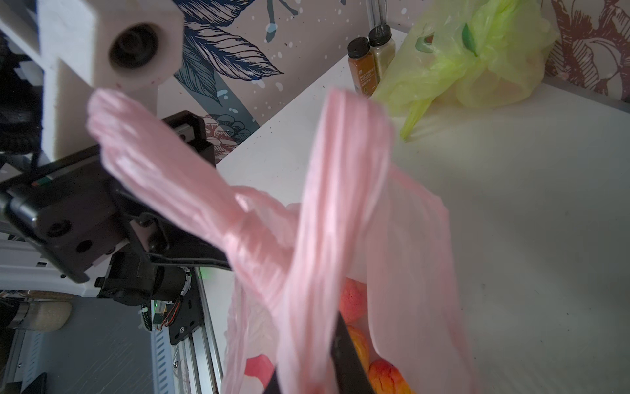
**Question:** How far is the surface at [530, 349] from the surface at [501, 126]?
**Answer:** 30.4 centimetres

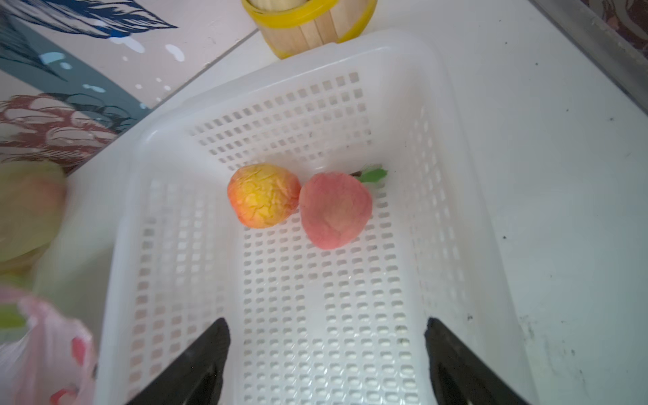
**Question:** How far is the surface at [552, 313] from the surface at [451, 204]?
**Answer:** 14.1 centimetres

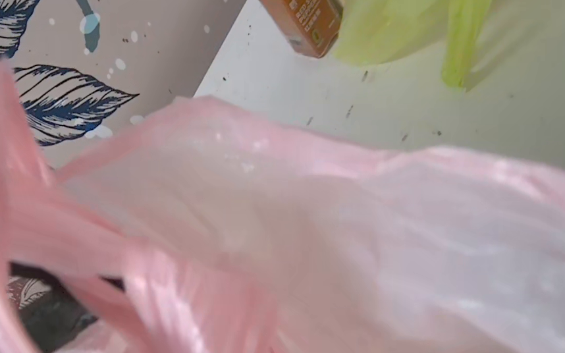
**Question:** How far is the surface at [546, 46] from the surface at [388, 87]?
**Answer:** 10.9 centimetres

